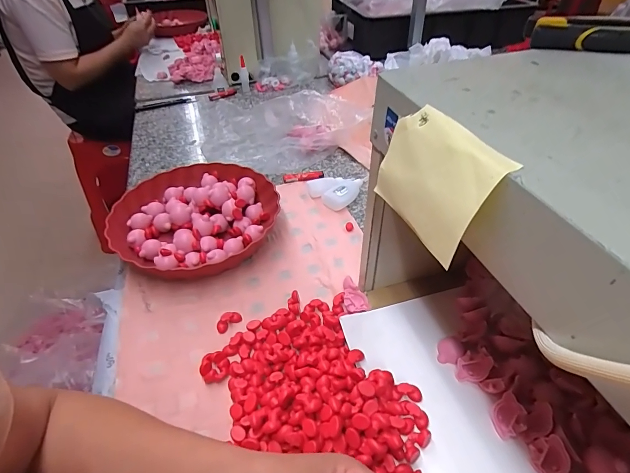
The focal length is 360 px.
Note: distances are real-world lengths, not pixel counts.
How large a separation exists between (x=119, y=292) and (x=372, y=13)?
1150 mm

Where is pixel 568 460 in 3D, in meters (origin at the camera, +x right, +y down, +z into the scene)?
(0.213, 0.188, 0.299)

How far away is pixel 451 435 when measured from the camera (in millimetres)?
343

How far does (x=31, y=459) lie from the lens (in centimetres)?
27.9

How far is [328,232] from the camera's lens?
557 millimetres

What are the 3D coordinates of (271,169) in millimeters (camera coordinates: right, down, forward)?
(-82, -125, 671)

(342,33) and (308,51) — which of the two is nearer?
(308,51)

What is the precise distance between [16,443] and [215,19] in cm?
112.3

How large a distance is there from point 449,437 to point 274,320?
0.22 metres

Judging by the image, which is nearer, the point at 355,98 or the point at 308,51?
the point at 355,98

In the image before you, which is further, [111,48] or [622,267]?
[111,48]

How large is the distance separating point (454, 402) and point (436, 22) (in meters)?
1.05

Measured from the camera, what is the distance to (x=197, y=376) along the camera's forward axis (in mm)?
389

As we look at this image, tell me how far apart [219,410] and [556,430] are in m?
0.31

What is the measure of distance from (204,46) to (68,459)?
126.7 centimetres

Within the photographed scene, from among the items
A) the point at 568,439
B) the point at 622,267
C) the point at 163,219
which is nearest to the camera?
the point at 622,267

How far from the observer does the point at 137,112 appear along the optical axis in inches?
35.10

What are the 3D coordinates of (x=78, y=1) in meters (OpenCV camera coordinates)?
(-0.889, -0.881, 1.339)

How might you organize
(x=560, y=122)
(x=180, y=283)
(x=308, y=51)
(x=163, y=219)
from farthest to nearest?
(x=308, y=51) → (x=163, y=219) → (x=180, y=283) → (x=560, y=122)

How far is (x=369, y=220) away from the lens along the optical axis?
1.250 ft

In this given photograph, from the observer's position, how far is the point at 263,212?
1.890 ft

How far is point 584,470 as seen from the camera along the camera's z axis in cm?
29.5

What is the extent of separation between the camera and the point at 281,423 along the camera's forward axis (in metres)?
0.33
